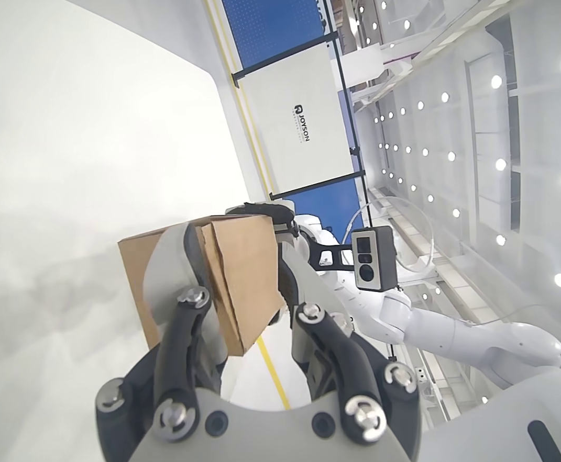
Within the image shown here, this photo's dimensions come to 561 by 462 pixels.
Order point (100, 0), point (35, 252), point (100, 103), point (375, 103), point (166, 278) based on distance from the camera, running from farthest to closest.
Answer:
point (375, 103) > point (100, 0) > point (100, 103) > point (35, 252) > point (166, 278)

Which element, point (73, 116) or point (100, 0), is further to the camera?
point (100, 0)

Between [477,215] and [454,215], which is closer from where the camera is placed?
[477,215]

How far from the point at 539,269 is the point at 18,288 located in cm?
614.3

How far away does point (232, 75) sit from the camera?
2.75 metres

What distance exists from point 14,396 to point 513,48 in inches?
224.00

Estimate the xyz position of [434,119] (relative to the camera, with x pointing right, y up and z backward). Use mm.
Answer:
(3354, 2430, -5567)

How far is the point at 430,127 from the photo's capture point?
5.75 meters

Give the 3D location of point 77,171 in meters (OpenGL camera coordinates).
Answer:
(-0.197, 0.059, -0.232)

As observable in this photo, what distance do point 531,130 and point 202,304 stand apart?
5.46 m

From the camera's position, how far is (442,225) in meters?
6.26

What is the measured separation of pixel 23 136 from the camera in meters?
0.19

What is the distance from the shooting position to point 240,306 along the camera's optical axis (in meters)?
0.14

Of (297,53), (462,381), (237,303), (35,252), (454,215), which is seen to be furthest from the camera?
(454,215)

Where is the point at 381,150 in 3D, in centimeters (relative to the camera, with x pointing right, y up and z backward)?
(267.3, 211.6, -679.3)

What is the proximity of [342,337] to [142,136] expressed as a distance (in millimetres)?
370

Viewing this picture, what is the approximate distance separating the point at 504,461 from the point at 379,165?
24.130ft

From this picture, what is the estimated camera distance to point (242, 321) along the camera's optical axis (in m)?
0.14

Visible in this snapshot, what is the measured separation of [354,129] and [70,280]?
2.96m

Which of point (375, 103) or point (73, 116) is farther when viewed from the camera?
point (375, 103)

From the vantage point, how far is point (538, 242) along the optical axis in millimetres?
4034

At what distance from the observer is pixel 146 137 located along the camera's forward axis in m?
0.34

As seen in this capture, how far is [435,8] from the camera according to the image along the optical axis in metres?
4.28
